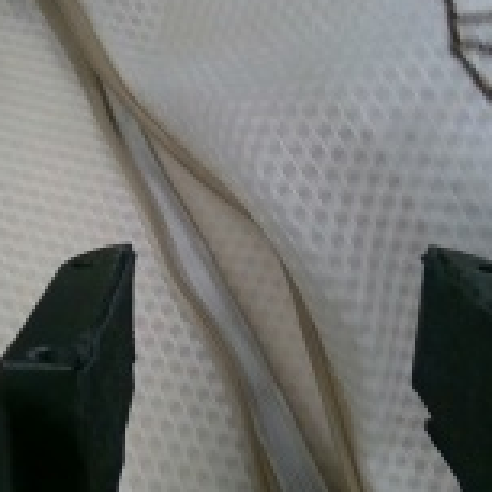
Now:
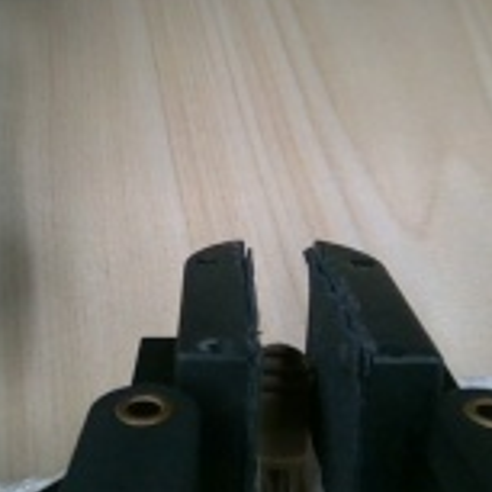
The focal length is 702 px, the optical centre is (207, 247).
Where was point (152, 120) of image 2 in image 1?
out of view
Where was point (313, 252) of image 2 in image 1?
on the gripper
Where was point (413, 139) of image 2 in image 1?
out of view
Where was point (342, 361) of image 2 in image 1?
on the gripper
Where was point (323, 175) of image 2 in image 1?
out of view
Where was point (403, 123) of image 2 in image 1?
out of view
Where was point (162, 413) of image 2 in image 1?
on the gripper
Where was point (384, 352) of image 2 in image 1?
on the gripper
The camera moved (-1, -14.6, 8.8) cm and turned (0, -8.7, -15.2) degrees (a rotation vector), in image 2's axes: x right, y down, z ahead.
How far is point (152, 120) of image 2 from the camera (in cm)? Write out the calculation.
Match in image 1: out of view, so can't triangulate
Depth: about 16.2 cm
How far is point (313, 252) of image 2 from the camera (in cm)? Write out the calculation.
Match in image 1: it moves with the camera, so can't triangulate
Depth: about 9.4 cm
